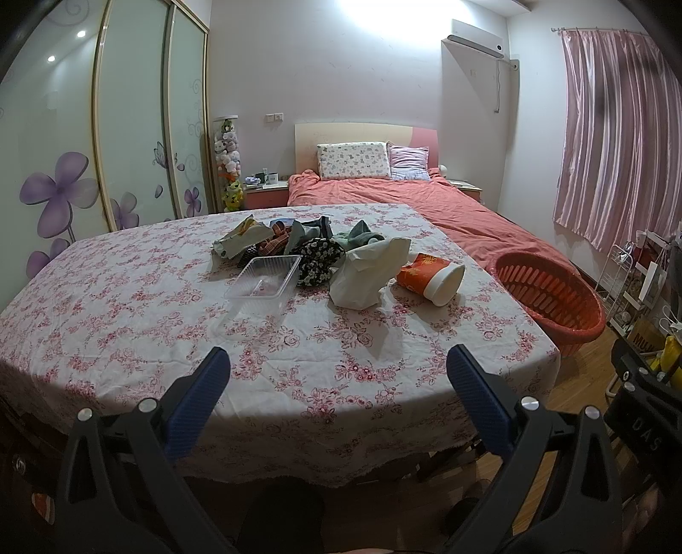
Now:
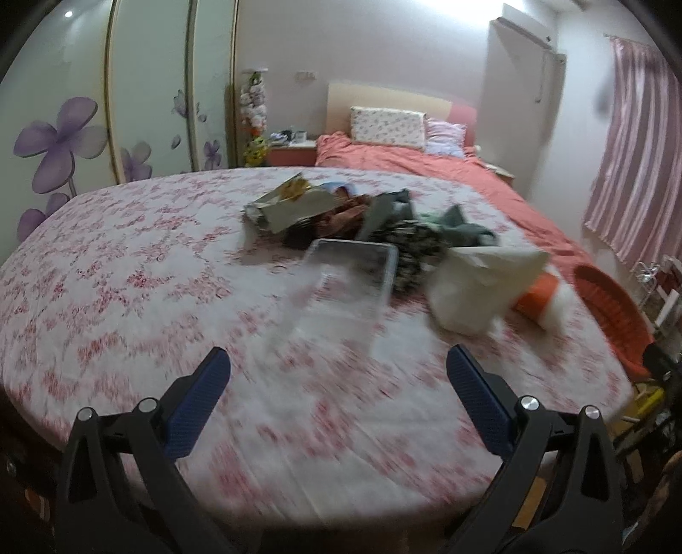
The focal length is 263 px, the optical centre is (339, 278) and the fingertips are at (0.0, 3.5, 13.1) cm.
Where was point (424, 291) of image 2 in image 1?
[329, 285]
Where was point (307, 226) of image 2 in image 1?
[254, 252]
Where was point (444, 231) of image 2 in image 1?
[344, 242]
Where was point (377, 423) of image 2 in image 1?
[280, 360]
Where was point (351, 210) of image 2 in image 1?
[280, 236]
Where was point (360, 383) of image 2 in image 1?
[273, 339]
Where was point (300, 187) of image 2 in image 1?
[248, 225]
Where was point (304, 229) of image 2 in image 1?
[251, 254]
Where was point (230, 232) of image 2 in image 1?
[203, 262]
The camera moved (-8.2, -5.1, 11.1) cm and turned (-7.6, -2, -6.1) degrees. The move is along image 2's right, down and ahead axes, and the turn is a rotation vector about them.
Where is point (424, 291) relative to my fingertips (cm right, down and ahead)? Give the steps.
In image 1: (329, 285)
Lens distortion: small
Without the rotation = (329, 285) rotated by (7.6, 2, 6.1) degrees = (339, 249)
Parallax in x = 339 - 424 = -85 px
Pixels from centre = 339 - 339 = 0 px
Depth = (focal length * move right - pixels from centre * move ahead) / parallax = (263 * (-8.2) - 0 * 11.1) / (-85) = (-2156.6 - 0) / (-85) = -2156.6 / (-85) = 25.4 cm
Right of the camera: about 8.5 cm
Down from the camera: about 1.2 cm
From the fingertips = (right, down, depth) - fingertips = (8.5, 1.2, 25.4) - (0.0, 3.5, 13.1) = (8.5, -2.3, 12.3) cm
Would the fingertips close on that exact spot? no
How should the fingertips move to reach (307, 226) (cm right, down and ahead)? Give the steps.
In image 1: (254, 252)
Lens distortion: too large to triangulate
Estimated depth: about 29.6 cm
Right of the camera = (x - centre x) * depth / focal length = (307 - 339) * 29.6 / 263 = -3.6 cm
Down from the camera = (y - centre y) * depth / focal length = (226 - 278) * 29.6 / 263 = -5.9 cm
From the fingertips = (right, down, depth) - fingertips = (-3.6, -5.9, 29.6) - (0.0, 3.5, 13.1) = (-3.6, -9.4, 16.5) cm
Would the fingertips close on that exact spot? no
